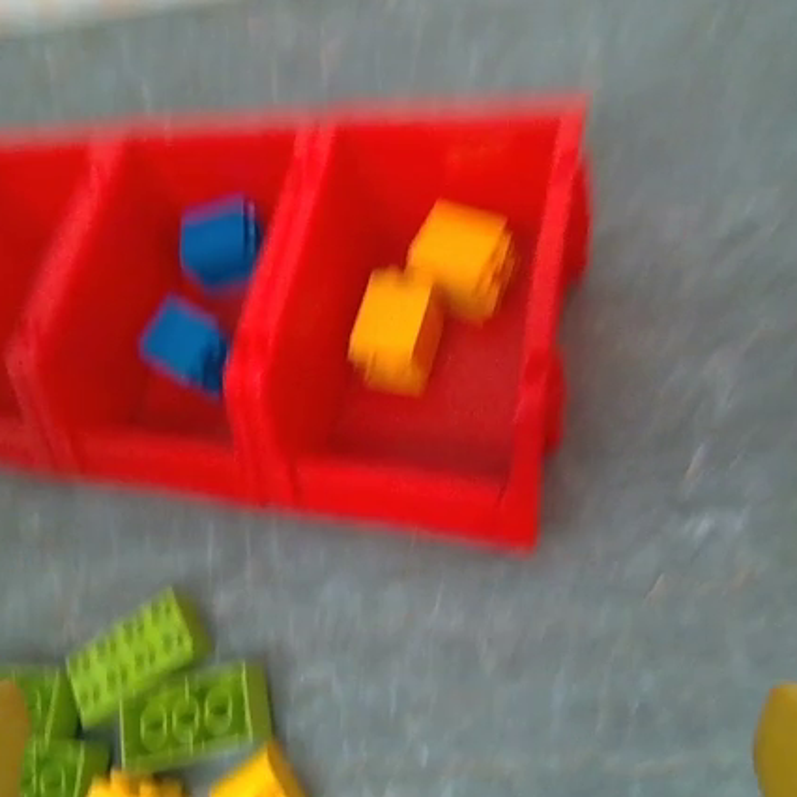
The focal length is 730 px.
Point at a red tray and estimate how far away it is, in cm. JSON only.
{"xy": [53, 360], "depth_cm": 34.7}
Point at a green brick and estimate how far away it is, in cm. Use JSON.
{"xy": [210, 711], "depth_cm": 31.4}
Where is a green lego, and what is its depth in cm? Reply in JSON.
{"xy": [60, 768], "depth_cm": 32.8}
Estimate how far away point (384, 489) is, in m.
0.300
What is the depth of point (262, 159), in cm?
36.4
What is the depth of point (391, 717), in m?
0.311
